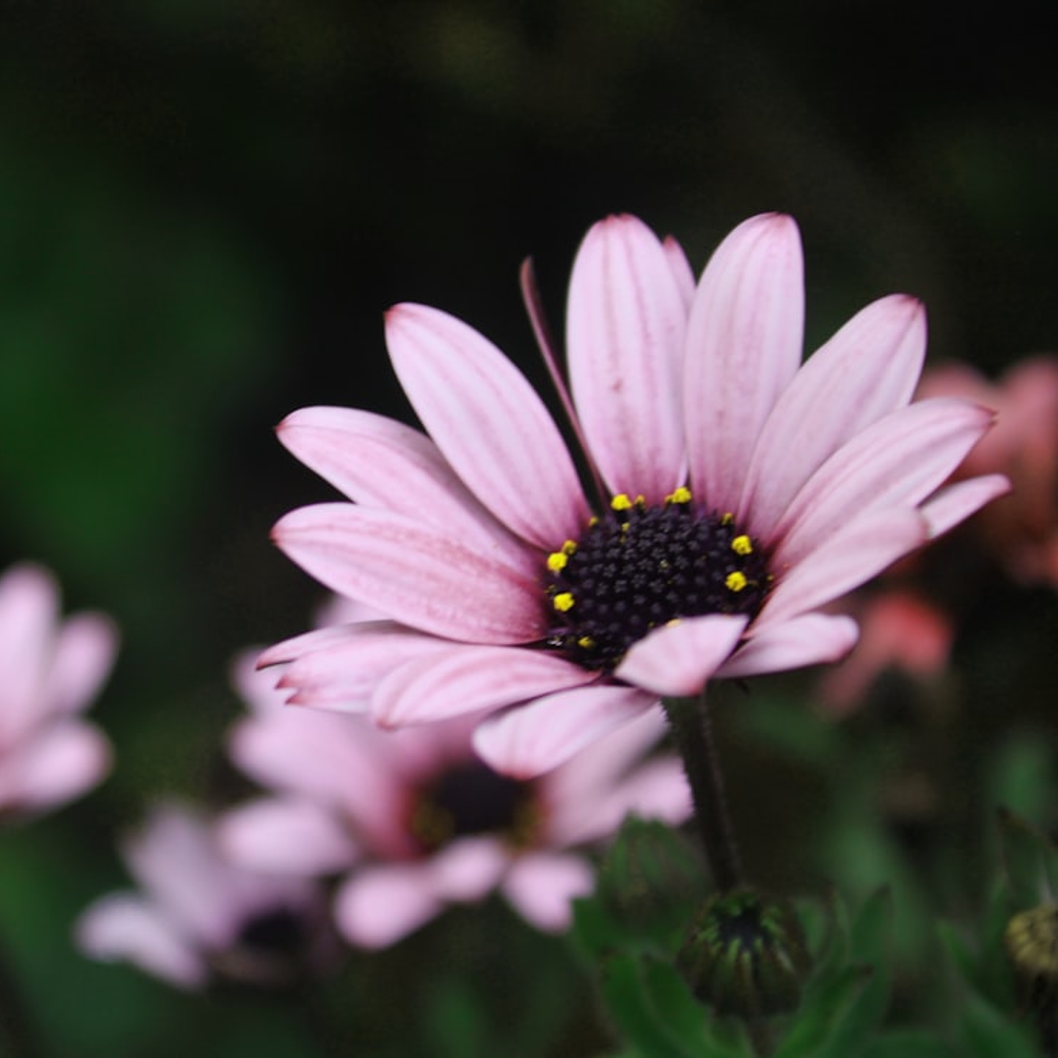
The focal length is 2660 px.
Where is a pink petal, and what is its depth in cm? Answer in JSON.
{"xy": [740, 351], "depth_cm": 18.3}
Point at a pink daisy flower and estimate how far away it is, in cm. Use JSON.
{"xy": [657, 513], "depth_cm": 19.4}
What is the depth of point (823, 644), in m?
0.157
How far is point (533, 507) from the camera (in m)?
0.191
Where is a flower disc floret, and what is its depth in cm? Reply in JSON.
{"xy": [647, 576], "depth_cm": 19.1}
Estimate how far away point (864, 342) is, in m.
0.176
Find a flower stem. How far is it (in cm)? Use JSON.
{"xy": [706, 788], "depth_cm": 17.6}
